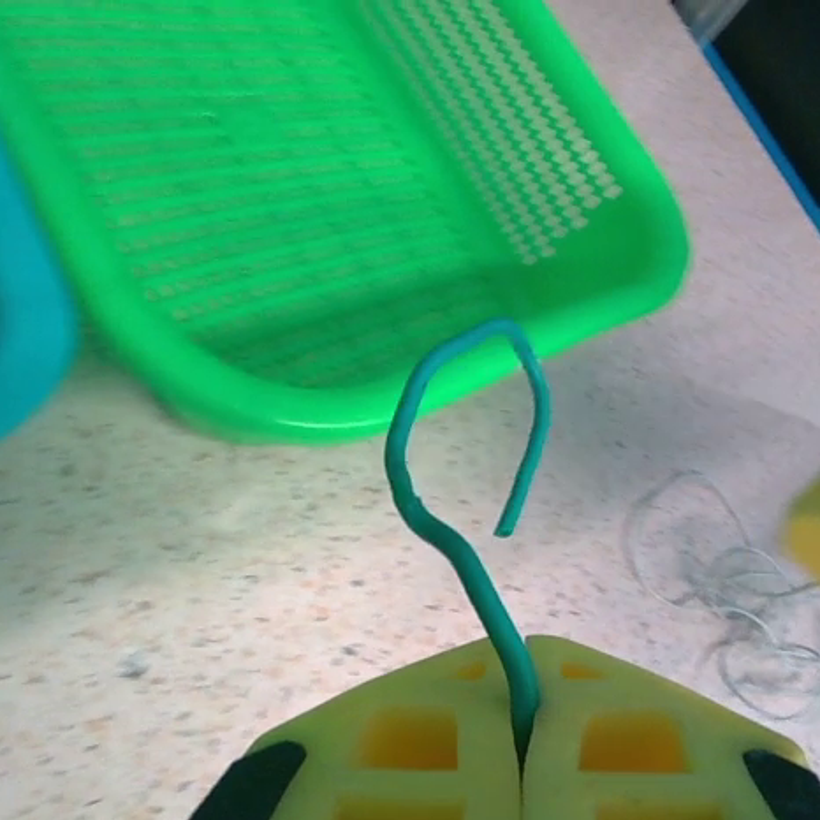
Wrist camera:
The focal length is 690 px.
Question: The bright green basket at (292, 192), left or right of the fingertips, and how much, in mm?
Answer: 114 mm to the left

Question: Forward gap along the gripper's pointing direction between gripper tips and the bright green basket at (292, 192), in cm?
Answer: 28 cm

